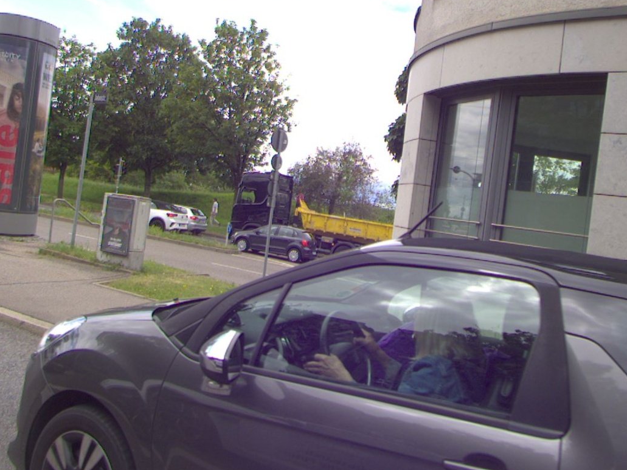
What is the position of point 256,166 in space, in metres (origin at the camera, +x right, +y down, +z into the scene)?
(-3.32, -3.93, 35.32)

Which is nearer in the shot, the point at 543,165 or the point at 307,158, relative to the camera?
the point at 543,165

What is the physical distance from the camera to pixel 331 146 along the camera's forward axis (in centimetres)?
4193

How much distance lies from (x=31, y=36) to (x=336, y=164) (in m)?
29.0

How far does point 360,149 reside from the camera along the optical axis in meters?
40.8

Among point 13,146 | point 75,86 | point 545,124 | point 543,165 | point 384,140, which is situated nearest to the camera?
point 543,165

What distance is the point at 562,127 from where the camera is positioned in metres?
8.77

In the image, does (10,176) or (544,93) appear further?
(10,176)

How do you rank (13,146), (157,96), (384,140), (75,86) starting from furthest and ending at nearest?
(157,96)
(75,86)
(13,146)
(384,140)

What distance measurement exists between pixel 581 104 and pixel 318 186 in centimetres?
3206

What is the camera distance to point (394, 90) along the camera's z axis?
1347cm

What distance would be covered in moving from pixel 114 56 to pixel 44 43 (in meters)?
28.7

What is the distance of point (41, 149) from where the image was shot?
46.0 ft

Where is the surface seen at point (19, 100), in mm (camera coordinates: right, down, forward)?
(-6614, -2916, 13492)

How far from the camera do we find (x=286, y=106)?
32851mm

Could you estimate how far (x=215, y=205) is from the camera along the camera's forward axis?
145ft

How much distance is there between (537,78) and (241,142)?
28336 millimetres

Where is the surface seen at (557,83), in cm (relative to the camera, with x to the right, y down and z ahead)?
(227, -135, 547)

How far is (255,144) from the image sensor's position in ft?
106

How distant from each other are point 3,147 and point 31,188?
105 centimetres

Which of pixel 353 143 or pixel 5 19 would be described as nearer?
pixel 5 19

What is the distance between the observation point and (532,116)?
27.0ft

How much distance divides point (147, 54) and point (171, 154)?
8.39m
